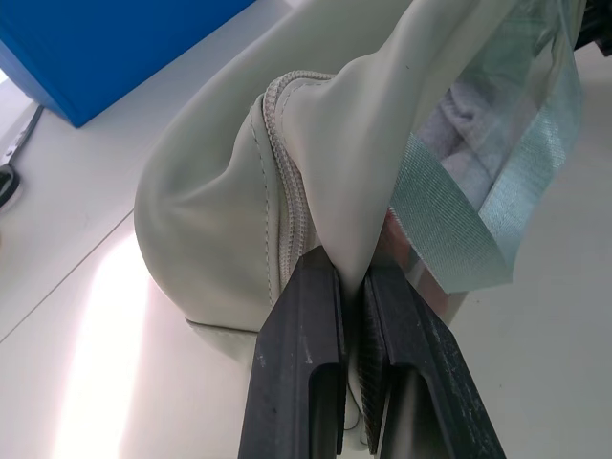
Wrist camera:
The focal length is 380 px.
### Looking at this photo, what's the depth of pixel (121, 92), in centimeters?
I'd estimate 43.0 cm.

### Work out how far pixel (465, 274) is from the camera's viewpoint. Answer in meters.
Around 0.118 m.

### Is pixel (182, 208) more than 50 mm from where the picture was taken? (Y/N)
Y

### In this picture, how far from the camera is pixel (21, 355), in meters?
Around 0.255 m.

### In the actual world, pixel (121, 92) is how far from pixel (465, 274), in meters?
Looks like 0.442 m.

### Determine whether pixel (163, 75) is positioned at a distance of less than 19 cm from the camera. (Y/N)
N

